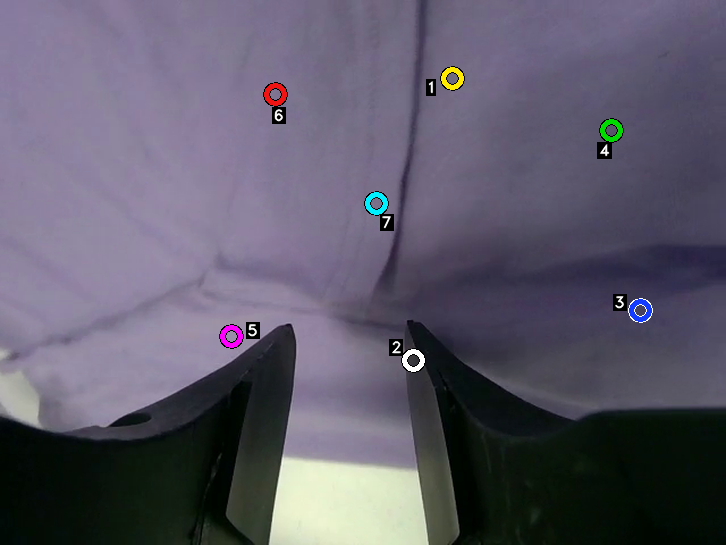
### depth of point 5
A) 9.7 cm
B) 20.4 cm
B

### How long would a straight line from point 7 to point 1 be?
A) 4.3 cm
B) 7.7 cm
A

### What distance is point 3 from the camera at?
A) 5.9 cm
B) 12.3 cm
B

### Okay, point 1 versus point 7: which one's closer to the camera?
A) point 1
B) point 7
A

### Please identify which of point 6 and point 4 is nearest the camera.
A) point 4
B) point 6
A

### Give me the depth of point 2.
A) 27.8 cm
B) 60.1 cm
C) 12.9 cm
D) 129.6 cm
C

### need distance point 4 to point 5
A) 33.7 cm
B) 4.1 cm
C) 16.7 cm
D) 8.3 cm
C

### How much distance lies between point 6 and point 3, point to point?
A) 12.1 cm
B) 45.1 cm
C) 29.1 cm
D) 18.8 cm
A

